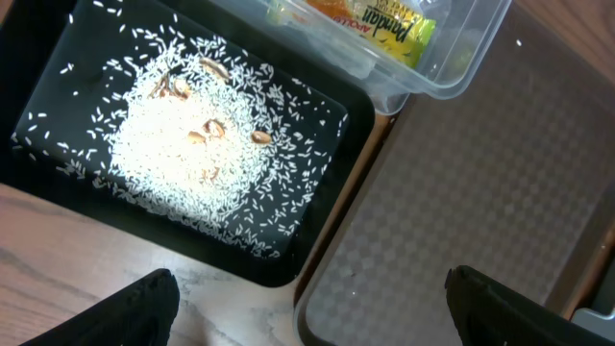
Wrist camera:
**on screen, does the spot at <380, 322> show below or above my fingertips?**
below

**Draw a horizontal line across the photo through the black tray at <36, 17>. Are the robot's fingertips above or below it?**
below

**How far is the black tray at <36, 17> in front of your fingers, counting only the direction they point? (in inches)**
7.4 in

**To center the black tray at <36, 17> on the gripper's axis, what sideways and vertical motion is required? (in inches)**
8.0 in to the left, then 3.0 in up

